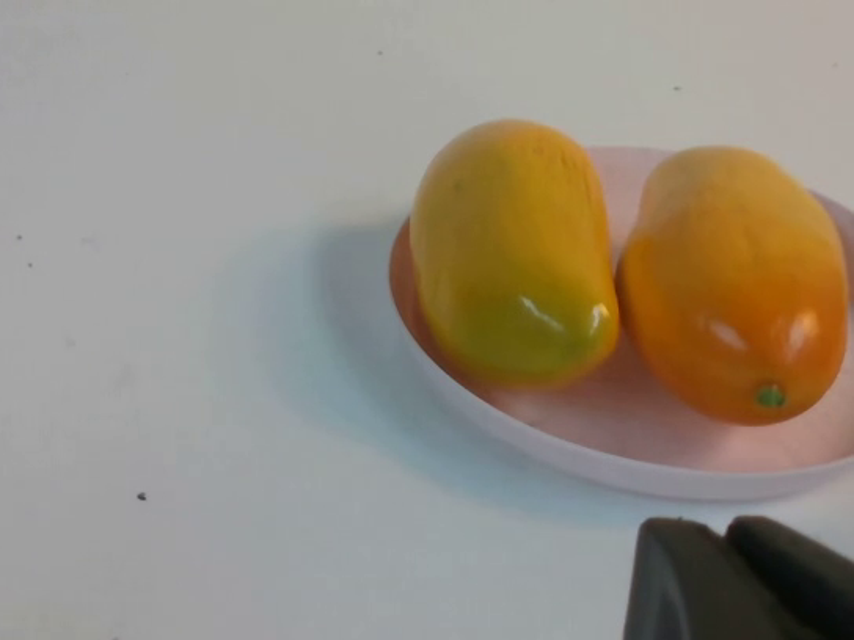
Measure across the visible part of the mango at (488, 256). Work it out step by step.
Physical size ≈ 6.2 cm
Opposite edges: (413, 266), (607, 243)
Size in pixels = √((607 − 413)² + (266 − 243)²) = 195 px
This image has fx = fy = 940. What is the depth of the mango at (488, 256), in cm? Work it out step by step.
Distance from the camera = focal length × physical size / size in pixels = 940 × 6.2 / 195 = 29.9 cm
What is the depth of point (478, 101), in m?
0.468
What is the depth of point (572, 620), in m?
0.248
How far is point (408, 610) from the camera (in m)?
0.253
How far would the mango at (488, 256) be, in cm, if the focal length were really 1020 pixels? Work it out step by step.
Distance from the camera = focal length × physical size / size in pixels = 1020 × 6.2 / 195 = 32.4 cm
